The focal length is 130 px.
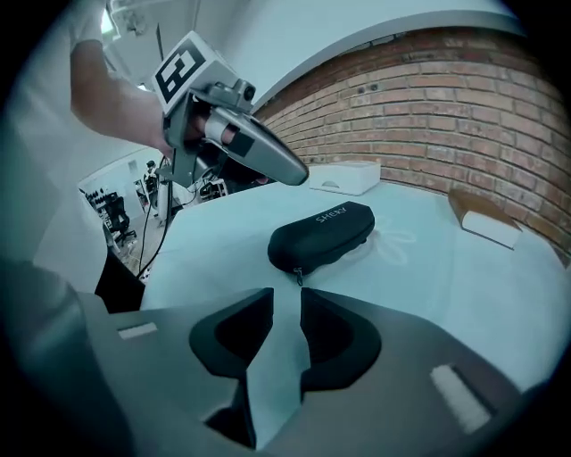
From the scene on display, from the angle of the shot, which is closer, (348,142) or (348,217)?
(348,217)

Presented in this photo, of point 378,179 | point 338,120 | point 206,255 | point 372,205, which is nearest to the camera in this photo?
point 206,255

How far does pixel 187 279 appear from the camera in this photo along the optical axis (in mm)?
165

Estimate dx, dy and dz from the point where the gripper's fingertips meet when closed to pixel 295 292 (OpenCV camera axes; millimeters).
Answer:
(17, 21, 31)

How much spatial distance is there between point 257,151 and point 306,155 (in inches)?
36.57

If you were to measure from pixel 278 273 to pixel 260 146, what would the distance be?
142 millimetres

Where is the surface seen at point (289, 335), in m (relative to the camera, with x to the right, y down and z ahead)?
(0.003, 0.097, 0.098)

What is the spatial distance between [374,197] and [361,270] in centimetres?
29.5

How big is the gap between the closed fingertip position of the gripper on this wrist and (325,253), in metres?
0.058

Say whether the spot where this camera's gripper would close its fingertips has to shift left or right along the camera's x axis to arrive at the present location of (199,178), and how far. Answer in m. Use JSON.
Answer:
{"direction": "left", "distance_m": 0.090}

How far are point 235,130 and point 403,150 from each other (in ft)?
2.185

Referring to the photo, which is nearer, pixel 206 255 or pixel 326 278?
pixel 326 278

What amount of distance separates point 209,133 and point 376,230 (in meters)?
0.273

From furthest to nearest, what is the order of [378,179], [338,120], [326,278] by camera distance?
[338,120], [378,179], [326,278]

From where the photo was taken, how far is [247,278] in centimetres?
16.2

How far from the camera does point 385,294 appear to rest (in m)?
0.114

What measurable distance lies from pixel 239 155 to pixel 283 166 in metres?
0.040

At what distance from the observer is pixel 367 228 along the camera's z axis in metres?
0.159

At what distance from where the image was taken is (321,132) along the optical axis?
2.380 feet

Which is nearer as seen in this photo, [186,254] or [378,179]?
[186,254]

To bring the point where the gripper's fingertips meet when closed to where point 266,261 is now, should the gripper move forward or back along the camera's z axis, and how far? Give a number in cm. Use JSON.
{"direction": "forward", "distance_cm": 8.0}

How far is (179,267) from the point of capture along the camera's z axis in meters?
0.190

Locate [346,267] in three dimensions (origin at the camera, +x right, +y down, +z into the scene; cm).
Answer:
(7.5, 5.4, 15.7)

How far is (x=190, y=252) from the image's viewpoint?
228 millimetres

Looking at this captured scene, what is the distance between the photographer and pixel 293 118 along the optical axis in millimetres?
854

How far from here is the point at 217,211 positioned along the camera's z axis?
42.5 cm

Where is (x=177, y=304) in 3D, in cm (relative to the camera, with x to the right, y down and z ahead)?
(-13.6, 10.1, 12.7)
